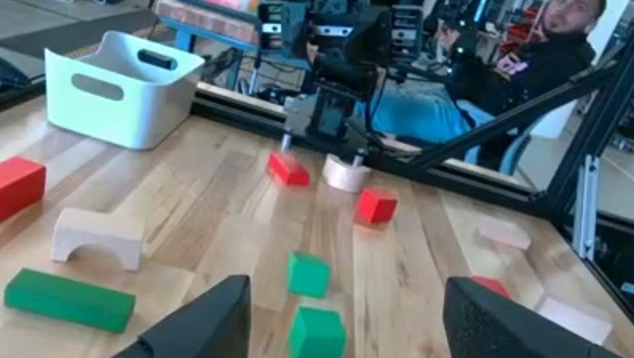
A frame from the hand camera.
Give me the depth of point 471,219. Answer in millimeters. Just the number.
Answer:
702
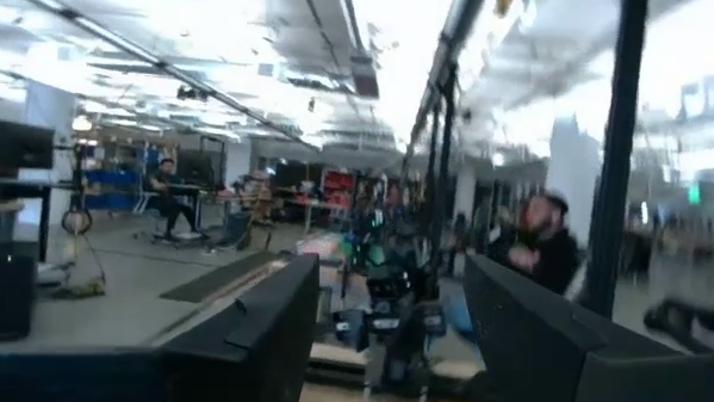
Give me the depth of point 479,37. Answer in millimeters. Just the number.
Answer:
3560
